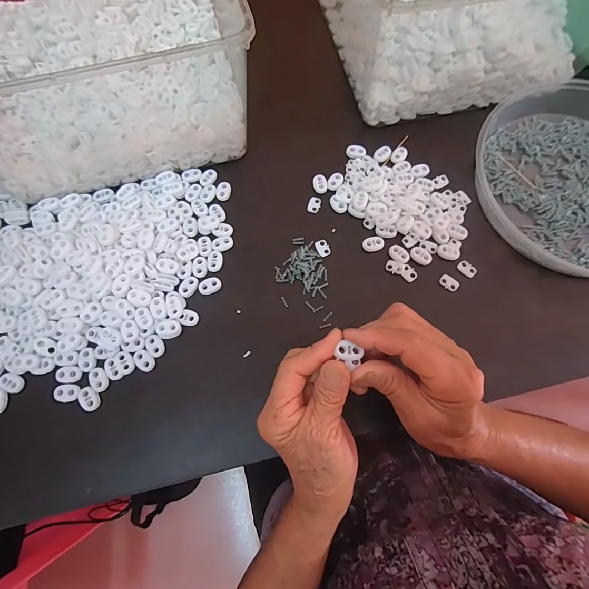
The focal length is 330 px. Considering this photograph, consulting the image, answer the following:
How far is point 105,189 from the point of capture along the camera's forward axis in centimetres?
36.5

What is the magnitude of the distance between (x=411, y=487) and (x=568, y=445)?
13.7cm

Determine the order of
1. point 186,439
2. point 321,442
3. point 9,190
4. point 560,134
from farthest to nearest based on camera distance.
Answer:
point 560,134 → point 9,190 → point 186,439 → point 321,442

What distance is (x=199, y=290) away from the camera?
32.9 centimetres

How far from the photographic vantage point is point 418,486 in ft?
1.05

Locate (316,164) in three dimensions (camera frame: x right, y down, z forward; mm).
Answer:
(26, -151, 381)

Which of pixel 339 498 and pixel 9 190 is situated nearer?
pixel 339 498

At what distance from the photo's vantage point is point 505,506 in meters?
0.30

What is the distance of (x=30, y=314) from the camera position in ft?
1.01

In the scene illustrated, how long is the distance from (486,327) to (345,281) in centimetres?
14.5

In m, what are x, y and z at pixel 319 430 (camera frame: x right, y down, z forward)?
(0.017, 0.092, 0.222)

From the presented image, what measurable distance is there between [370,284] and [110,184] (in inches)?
12.07

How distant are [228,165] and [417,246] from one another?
231 mm

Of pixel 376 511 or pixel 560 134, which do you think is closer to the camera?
pixel 376 511

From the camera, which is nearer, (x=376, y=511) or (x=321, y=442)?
(x=321, y=442)

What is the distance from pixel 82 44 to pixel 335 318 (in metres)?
0.39

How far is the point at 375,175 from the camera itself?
0.37 metres

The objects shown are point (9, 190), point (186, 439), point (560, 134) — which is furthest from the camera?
point (560, 134)

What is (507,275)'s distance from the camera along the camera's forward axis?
0.34 metres

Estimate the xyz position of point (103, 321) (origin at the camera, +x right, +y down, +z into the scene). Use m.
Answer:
(-0.182, 0.026, 0.312)

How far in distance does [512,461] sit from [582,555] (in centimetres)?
6.3

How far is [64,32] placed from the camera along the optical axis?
0.34 m

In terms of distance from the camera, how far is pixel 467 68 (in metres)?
0.34
